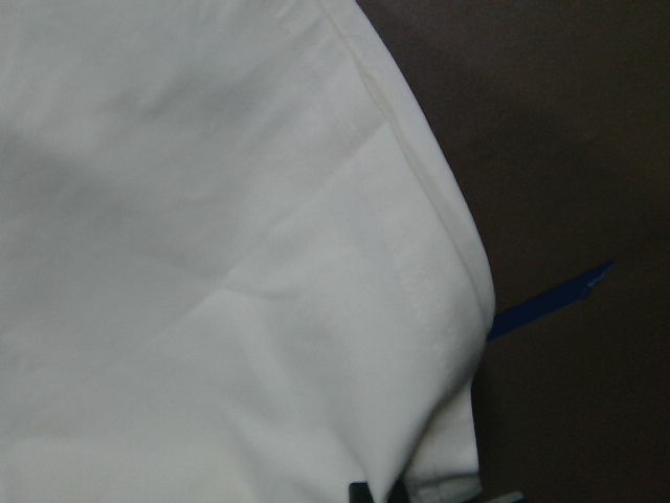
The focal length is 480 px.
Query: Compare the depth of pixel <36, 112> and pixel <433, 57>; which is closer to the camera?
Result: pixel <433, 57>
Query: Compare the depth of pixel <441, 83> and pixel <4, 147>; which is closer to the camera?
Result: pixel <441, 83>
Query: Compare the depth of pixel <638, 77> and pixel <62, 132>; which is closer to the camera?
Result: pixel <638, 77>
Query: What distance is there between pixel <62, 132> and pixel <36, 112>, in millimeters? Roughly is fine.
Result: 18
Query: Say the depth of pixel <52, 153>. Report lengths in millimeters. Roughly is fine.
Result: 242
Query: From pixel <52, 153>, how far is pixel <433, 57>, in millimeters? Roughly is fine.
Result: 190
